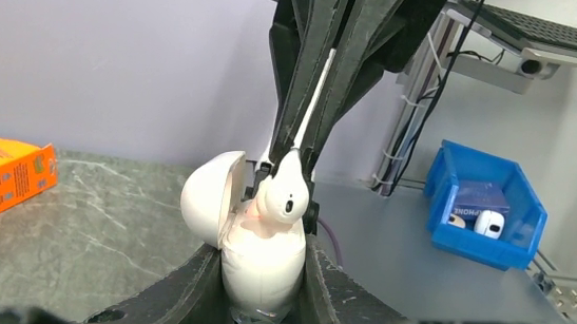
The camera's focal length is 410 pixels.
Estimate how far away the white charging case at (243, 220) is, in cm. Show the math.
True span ≈ 4.6 cm
Opposite edges: (209, 161), (289, 301)
Apparent span = sqrt((289 - 209)^2 + (301 - 161)^2) = 161 px
Depth = focal length * true span / apparent span = 410 * 4.6 / 161 = 11.7 cm
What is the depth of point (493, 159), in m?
0.803
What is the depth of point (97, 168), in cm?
67.2
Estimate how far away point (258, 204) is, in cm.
11.8
